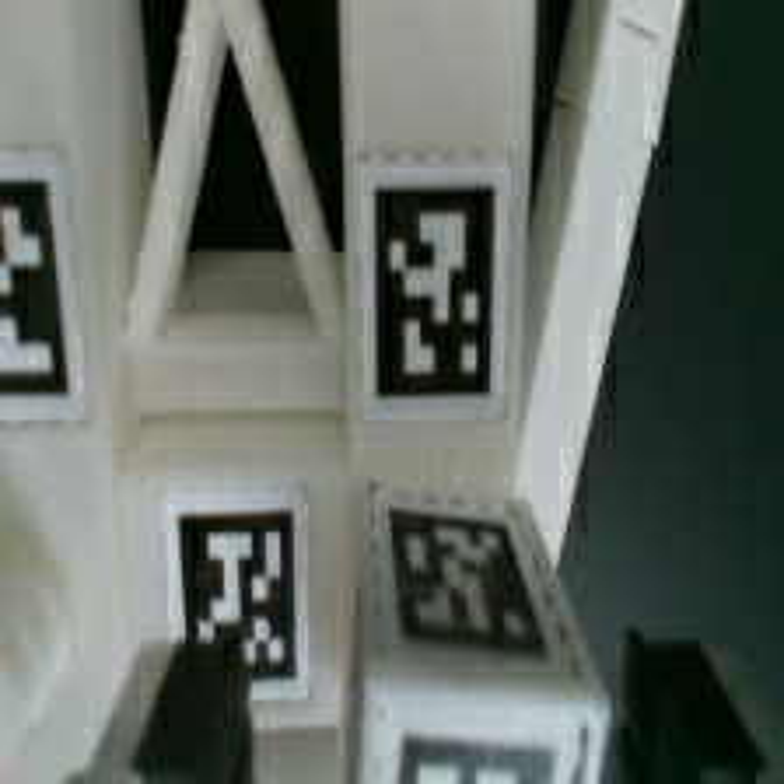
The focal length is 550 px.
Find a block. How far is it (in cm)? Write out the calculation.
Pixel: (474, 666)
Edges: (357, 634), (584, 652)
Size in the image = √((584 − 357)² + (652 − 634)²) = 228 px
Real size ≈ 3.1 cm
Distance = focal length × real size ÷ size in the image = 550 × 3.1 ÷ 228 = 7.5 cm
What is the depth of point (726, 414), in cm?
19.5
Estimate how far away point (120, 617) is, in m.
0.103
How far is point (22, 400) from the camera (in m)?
0.094
